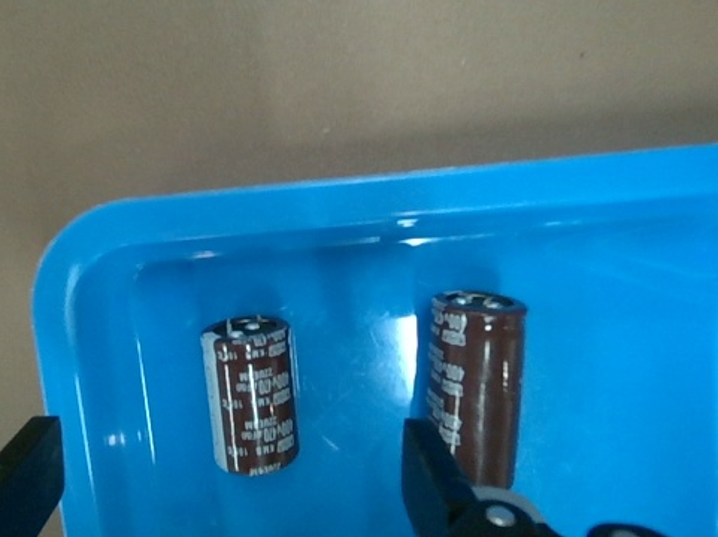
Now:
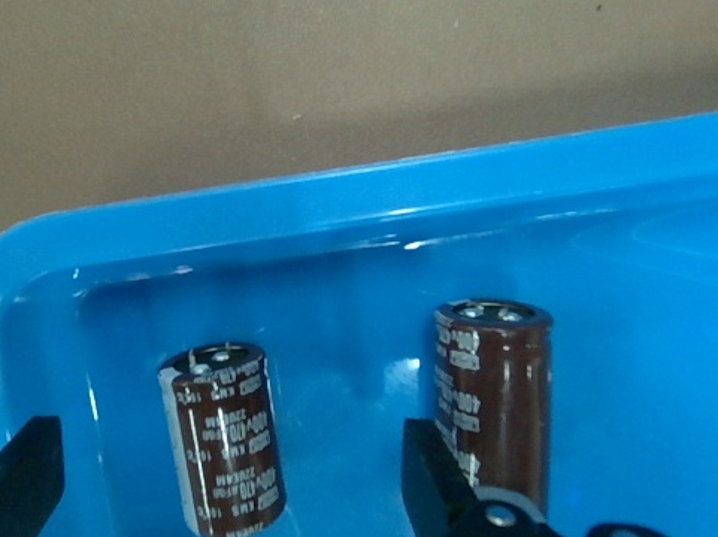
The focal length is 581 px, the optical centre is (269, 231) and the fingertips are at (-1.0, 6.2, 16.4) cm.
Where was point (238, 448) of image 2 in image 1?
[264, 399]
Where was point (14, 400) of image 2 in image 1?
[83, 348]
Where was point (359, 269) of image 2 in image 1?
[371, 259]
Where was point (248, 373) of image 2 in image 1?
[276, 339]
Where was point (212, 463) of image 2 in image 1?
[242, 410]
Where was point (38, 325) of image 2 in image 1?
[105, 290]
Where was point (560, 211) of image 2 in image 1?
[540, 221]
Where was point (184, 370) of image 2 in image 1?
[223, 334]
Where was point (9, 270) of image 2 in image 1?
[86, 245]
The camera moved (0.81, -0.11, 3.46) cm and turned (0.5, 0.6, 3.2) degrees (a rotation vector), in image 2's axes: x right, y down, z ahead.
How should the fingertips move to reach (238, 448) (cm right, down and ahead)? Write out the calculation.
Match in image 1: (264, 399)
Lens distortion: small
Without the rotation = (264, 399) rotated by (-0.5, -0.6, -3.2) degrees = (267, 405)
Disparity in y = 405 - 448 = -43 px
Pixels from centre = 405 - 231 = 174 px
Depth = (focal length · move down - pixels from centre · move ahead) / disparity = (581 · (-0.11) - 174 · 3.46) / (-43) = (-63.91 - 602.04) / (-43) = -665.95 / (-43) = 15.5 cm
Right of the camera = (x - centre x) · depth / focal length = (238 - 269) · 15.5 / 581 = -0.8 cm
Down from the camera = (y - centre y) · depth / focal length = (448 - 231) · 15.5 / 581 = 5.8 cm
Offset = (right, down, depth) - fingertips = (-0.8, 5.8, 15.5) - (-1.0, 6.2, 16.4) = (0.2, -0.4, -0.9) cm
Would closing now pinch that exact spot? yes
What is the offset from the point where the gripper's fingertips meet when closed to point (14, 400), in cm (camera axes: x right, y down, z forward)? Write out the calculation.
Match in image 1: (83, 348)
Lens distortion: small
Without the rotation = (83, 348) rotated by (-0.5, -0.6, -3.2) degrees = (83, 364)
Disparity in x = 83 - 14 = 69 px
Pixels from centre = 83 - 269 = -186 px
Depth = (focal length · move right - pixels from centre · move ahead) / disparity = (581 · 0.81 - (-186) · 3.46) / 69 = (470.61 - (-643.56)) / 69 = 1114.17 / 69 = 16.1 cm
Right of the camera = (x - centre x) · depth / focal length = (14 - 269) · 16.1 / 581 = -7.1 cm
Down from the camera = (y - centre y) · depth / focal length = (400 - 231) · 16.1 / 581 = 4.7 cm
Offset = (right, down, depth) - fingertips = (-7.1, 4.7, 16.1) - (-1.0, 6.2, 16.4) = (-6.1, -1.5, -0.3) cm
Would closing now pinch that exact spot? no
